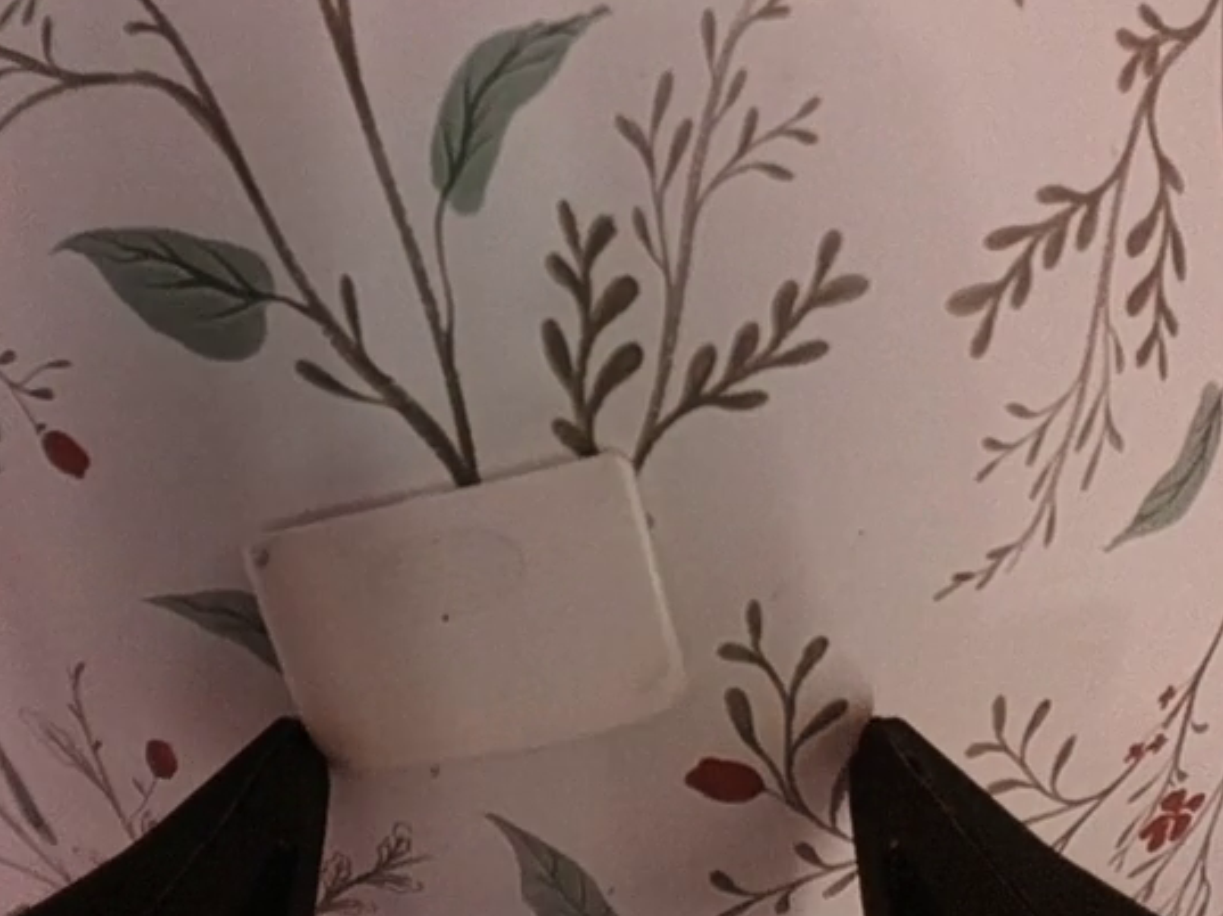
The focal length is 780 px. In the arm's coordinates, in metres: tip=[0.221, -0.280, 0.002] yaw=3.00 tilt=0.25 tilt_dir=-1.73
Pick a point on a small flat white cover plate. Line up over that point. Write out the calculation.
Small flat white cover plate: at (470, 607)
Spot straight below the gripper: (590, 757)
Gap right in the picture ≈ -0.015 m
Gap up in the picture ≈ 0.024 m
Picture right, in the arm's axes = (cos(yaw), sin(yaw)) = (cos(3.00), sin(3.00)) = (-0.990, 0.141)
Picture up, in the arm's axes = (-sin(yaw), cos(yaw)) = (-0.141, -0.990)
Move = gap right × picture right + gap up × picture up = -0.015 × (-0.990, 0.141) + 0.024 × (-0.141, -0.990) = (0.011, -0.026) m
Goal = tip + move = (0.221, -0.280) + (0.011, -0.026) = (0.232, -0.306) m
Length of the move = √(0.011² + (-0.026)²) = 0.028 m
Already lined up (within 0.02 m)? 0.028 ≥ 0.02, so no
